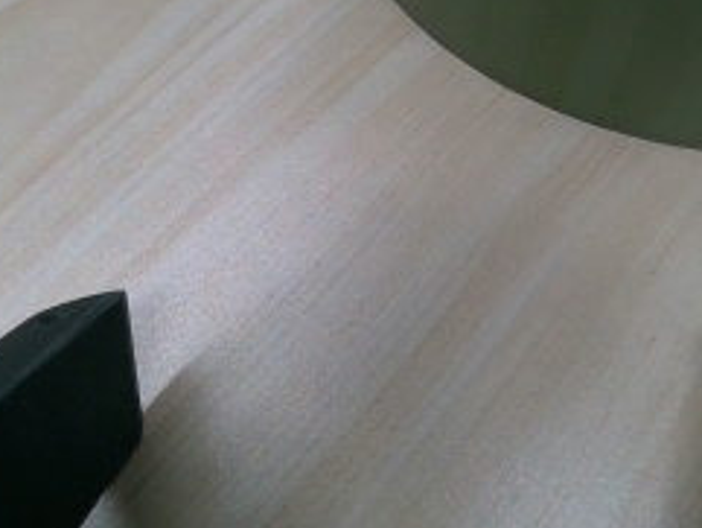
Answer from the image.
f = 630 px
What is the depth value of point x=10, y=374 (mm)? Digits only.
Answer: 64
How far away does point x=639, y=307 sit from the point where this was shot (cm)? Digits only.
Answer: 10.5
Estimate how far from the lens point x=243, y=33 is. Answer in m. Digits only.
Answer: 0.137
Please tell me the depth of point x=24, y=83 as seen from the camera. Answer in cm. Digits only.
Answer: 13.3
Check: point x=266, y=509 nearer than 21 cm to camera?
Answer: Yes
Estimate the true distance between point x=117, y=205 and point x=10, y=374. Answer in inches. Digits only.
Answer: 2.3
